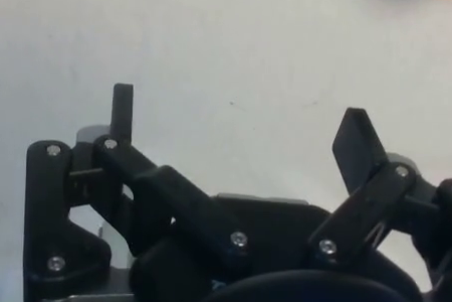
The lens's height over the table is 54 cm.
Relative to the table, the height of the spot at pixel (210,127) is 0 cm.
